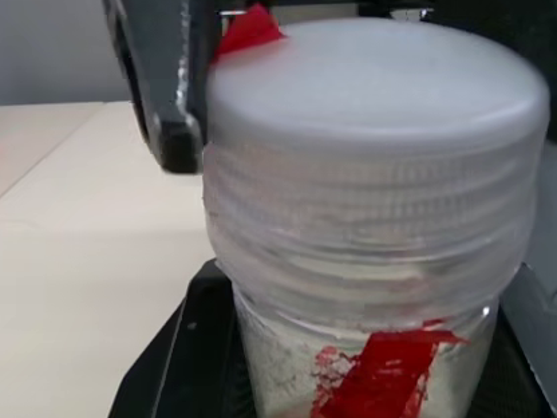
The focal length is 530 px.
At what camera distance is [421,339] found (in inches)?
2.18

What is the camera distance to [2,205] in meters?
0.462

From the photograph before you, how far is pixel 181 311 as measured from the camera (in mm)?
68

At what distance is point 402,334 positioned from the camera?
55mm

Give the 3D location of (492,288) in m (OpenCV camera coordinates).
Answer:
(0.023, 0.009, 0.056)

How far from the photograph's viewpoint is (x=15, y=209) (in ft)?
1.494

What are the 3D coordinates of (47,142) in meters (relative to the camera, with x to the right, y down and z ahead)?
(-0.250, -0.072, 0.580)

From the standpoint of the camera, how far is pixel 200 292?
0.228ft

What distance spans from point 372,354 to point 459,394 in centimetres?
1.6

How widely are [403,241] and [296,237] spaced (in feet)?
0.034

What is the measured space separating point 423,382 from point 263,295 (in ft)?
0.067

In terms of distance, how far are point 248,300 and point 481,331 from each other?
27 mm

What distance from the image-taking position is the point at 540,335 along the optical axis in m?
0.060

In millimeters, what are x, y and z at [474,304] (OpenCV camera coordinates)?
(21, 10, 57)

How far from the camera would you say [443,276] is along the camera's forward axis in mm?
53

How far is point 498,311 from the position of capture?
6.4 cm
